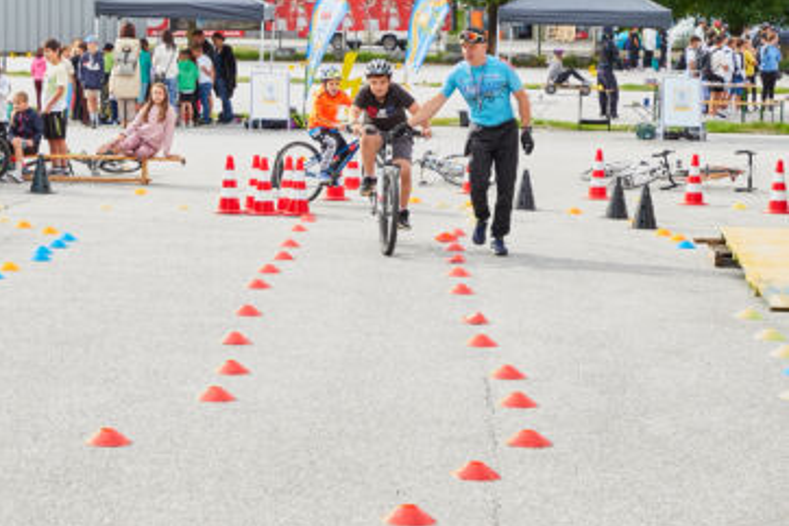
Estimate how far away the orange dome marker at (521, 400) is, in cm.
776.6
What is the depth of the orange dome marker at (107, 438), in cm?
685.2
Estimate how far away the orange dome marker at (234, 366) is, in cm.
846.5
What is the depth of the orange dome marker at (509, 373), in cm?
846.9
